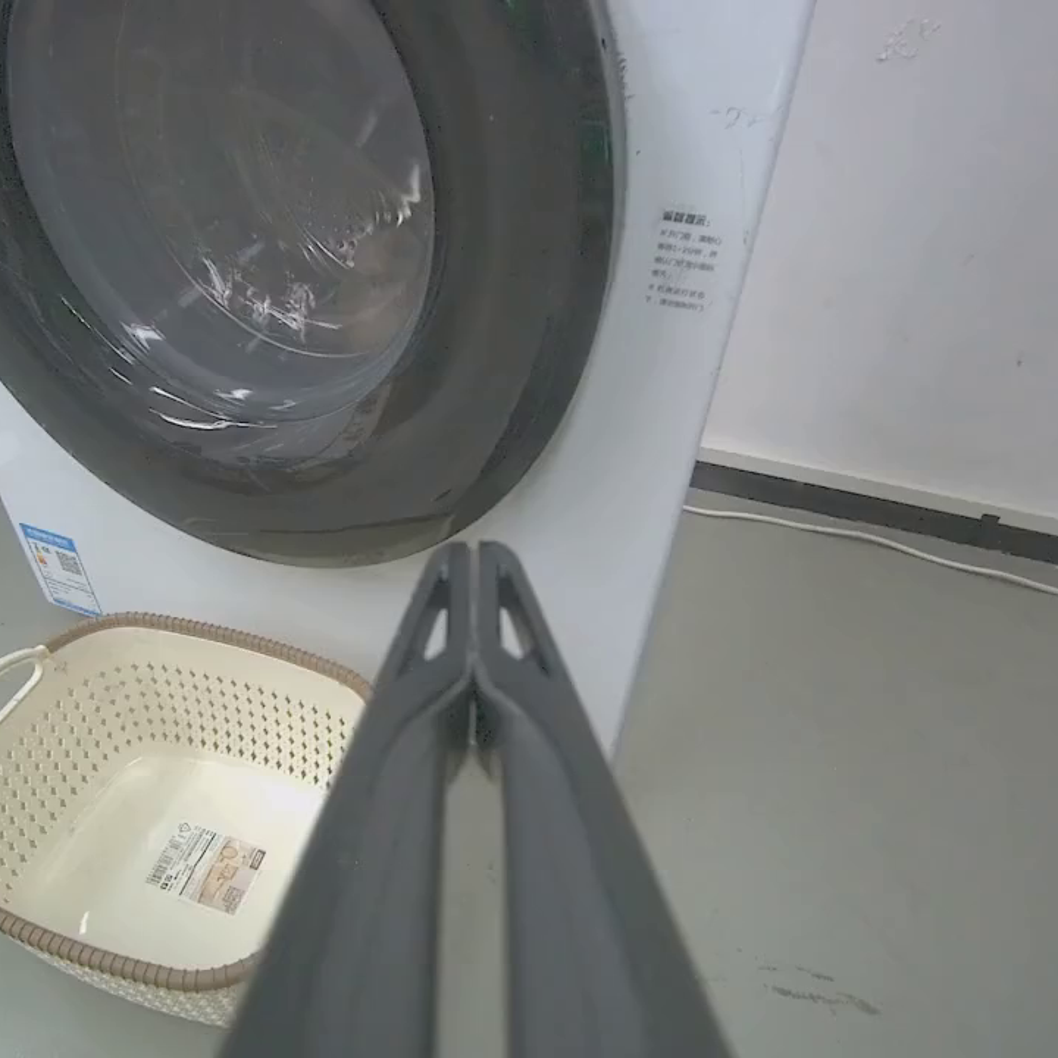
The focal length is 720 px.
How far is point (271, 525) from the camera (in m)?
0.500
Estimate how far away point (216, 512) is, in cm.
51.4
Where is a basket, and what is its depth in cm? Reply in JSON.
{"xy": [110, 820], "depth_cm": 60.0}
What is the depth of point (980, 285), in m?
0.754
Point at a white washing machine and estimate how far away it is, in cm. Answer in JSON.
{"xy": [325, 240], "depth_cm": 45.0}
